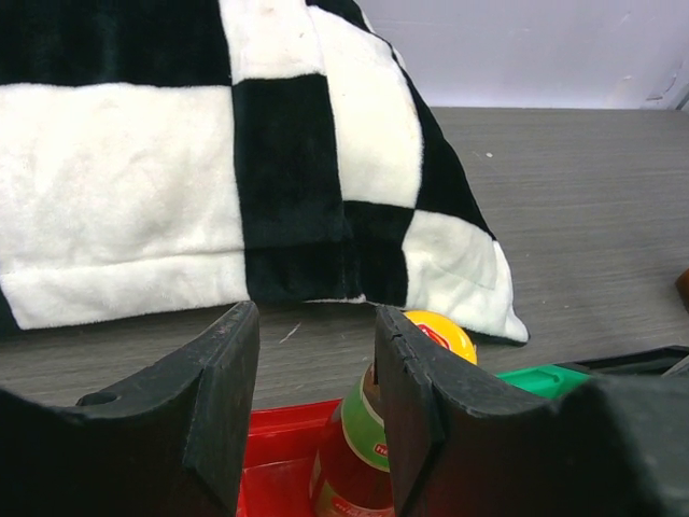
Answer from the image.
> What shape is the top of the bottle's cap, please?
The top of the cap is round.
> Depth comparison between the spot at x=345, y=140 and the spot at x=591, y=352: which is farther? Tell me briefly.
The spot at x=591, y=352, by depth.
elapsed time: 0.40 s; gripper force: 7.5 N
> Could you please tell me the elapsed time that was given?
0.40 s
> The red tray @ x=277, y=434 — depth, in centimetres? Roughly is fine. Tell me briefly.
That's 28 centimeters.
> For this image, determine the depth of the spot at x=413, y=106. (in centimetres) Roughly is fine. Tell me briefly.
Close to 34 centimeters.
> what depth is the yellow-capped bottle @ x=347, y=452 at
(in centimetres) Roughly is fine. Tell me briefly.
It's roughly 20 centimeters from the lens.
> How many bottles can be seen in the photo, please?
One bottle
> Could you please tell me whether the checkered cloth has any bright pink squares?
No, the cloth has no bright pink squares.
